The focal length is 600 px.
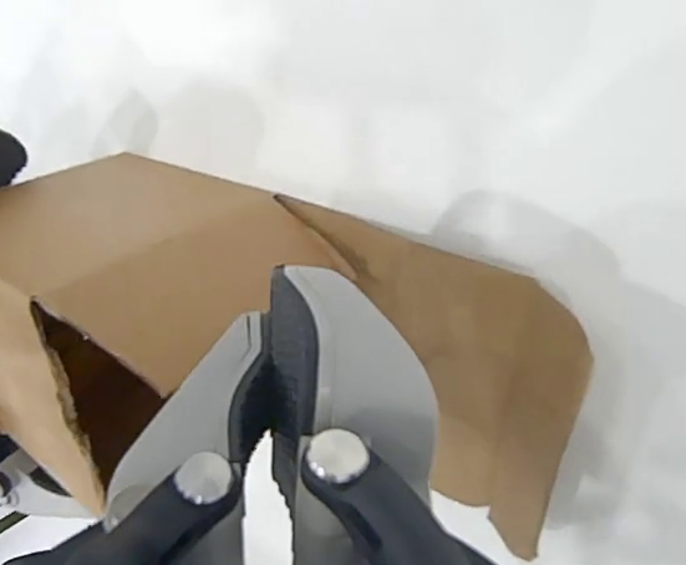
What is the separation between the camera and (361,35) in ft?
0.46

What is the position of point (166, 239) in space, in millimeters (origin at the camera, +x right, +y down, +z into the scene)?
(-48, -12, 156)

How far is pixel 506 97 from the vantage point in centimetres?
12.6

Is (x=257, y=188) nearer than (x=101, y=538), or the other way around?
(x=101, y=538)

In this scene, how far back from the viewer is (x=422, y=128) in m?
0.14

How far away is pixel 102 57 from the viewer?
0.683 ft

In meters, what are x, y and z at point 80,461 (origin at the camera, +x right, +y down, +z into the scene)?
(-0.073, 0.049, 0.153)

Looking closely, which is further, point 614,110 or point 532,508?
point 532,508

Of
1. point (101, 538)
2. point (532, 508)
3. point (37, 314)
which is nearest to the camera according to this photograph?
point (101, 538)

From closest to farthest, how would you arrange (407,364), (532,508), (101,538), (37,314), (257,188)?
(101,538)
(407,364)
(37,314)
(532,508)
(257,188)

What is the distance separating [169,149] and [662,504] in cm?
18.1

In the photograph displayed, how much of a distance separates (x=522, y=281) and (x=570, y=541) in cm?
8.1

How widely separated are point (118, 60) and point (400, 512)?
0.613 ft

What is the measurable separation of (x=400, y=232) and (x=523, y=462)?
68 mm

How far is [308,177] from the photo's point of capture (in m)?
0.17

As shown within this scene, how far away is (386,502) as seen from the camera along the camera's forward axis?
0.256 feet

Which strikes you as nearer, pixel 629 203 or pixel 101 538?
pixel 101 538

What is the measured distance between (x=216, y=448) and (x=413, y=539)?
36mm

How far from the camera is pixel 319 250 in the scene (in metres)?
0.17

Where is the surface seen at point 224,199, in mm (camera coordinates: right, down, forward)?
(-37, -25, 178)

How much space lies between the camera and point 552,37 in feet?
0.38

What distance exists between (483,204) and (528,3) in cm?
4.3

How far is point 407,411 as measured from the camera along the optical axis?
95mm
